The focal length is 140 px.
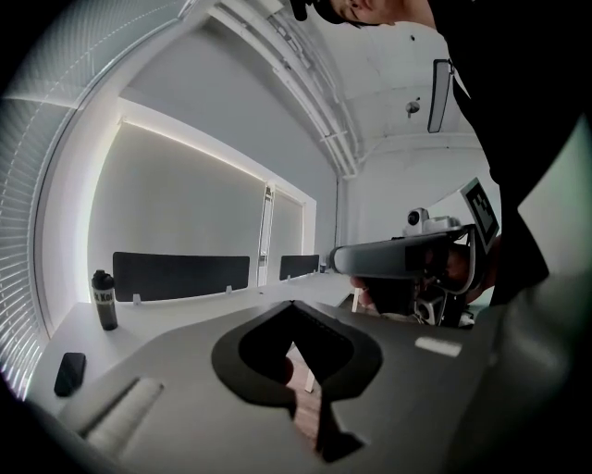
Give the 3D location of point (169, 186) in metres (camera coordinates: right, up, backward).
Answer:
(-0.797, 0.305, -0.686)

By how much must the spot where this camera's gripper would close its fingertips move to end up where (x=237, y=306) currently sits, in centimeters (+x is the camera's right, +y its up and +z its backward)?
(-32.7, -35.2, -58.1)

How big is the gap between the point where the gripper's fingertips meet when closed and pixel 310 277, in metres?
1.551

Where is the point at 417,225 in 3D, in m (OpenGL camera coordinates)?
(0.147, 0.011, -0.134)

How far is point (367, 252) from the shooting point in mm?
96

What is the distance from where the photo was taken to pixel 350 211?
9.580 feet

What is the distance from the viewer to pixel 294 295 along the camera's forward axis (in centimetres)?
95.9

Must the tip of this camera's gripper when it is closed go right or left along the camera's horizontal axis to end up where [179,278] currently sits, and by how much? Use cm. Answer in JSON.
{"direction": "left", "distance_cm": 62.3}

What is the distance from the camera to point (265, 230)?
4.685 feet

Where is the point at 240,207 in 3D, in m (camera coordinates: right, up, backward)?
(-0.472, 0.233, -1.167)

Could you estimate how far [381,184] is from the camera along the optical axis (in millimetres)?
2588

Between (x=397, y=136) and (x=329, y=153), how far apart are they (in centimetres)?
162.9

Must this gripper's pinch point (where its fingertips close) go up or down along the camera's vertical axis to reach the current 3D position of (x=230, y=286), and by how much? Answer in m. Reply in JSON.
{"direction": "down", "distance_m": 0.303}

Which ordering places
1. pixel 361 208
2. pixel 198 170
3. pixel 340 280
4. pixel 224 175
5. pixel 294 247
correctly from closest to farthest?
1. pixel 198 170
2. pixel 224 175
3. pixel 340 280
4. pixel 294 247
5. pixel 361 208

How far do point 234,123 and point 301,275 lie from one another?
159.4cm

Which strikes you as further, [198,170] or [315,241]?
[315,241]

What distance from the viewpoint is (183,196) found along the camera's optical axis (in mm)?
770

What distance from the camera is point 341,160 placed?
2397mm

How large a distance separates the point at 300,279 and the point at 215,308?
97.9 centimetres

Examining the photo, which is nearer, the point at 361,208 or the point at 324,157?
the point at 324,157

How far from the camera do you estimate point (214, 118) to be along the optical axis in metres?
0.749

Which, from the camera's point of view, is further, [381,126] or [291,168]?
[381,126]

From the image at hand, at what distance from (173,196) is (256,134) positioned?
88.5 centimetres

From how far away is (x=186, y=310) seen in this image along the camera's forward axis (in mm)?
528

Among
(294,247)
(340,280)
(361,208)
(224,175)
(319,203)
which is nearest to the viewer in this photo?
(224,175)

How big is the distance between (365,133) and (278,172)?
2.616 metres

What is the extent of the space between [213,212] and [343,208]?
8.436ft
